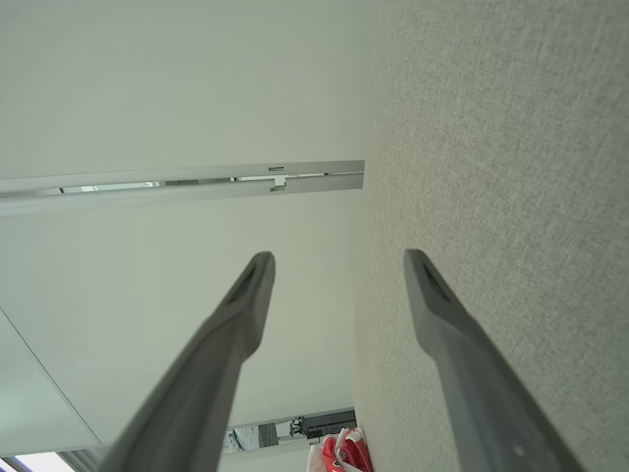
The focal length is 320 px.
### How long would a straight line from pixel (596, 434) to pixel (504, 186) be in mm?
About 109 millimeters

### How long would a straight line from pixel (480, 110) to pixel (64, 373) be in mm?
About 1341 millimeters

### How long would a straight line from pixel (137, 336) to pixel (545, 386) be in mm?
About 1078 millimeters

### If I'm looking through this camera, how far away is pixel (545, 386) in mm?
About 140 millimeters

### Guess how far pixel (596, 434) is from the lens. I need it in mm.
About 117 millimeters

### checking depth order, pixel (557, 207) or pixel (480, 110) nearer the camera?
Pixel (557, 207)

